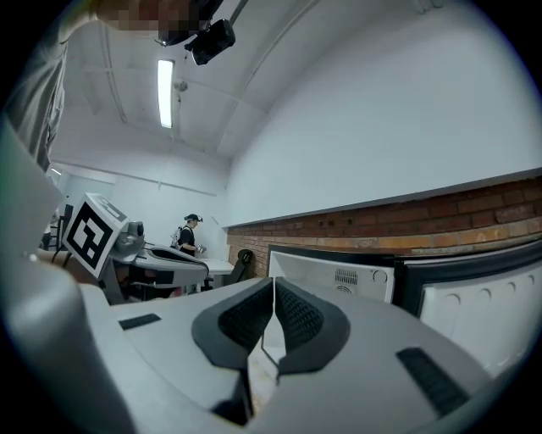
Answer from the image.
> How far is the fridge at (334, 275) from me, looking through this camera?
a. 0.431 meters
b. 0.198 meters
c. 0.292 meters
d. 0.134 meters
a
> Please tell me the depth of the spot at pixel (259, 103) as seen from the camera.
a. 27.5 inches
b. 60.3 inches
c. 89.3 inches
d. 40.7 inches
b
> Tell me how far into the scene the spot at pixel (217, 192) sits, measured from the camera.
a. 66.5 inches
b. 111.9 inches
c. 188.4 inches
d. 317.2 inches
b
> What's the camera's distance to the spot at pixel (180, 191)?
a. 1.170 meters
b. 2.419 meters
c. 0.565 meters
b
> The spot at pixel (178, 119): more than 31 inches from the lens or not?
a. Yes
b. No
a
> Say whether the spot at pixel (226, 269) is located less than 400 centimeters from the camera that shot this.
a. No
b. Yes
b
